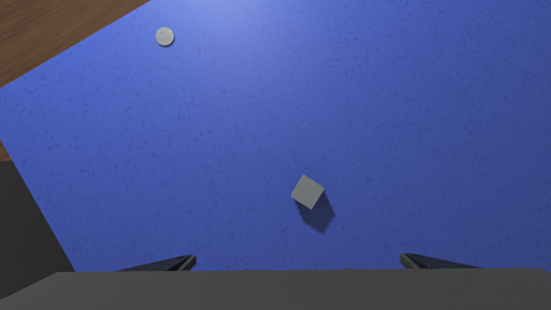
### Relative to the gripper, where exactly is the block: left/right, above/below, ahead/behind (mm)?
To land the fingertips on the block, translate the gripper 12 mm to the right, 9 mm up and 171 mm forward.

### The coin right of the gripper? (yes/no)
no

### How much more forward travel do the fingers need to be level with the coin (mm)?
For the fingertips to be even with the coin, the arm must advance 199 mm.

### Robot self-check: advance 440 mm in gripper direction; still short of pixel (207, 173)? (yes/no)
no

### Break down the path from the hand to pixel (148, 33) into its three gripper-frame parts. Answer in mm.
In gripper coordinates, the offset from the fingertips to pixel (148, 33) is 196 mm to the left, 213 mm up and 201 mm forward.

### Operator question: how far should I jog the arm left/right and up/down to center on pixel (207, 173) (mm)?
Relative to where the gripper currently aims, pixel (207, 173) lies 118 mm to the left and 29 mm up.

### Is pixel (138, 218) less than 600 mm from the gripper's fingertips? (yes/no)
yes

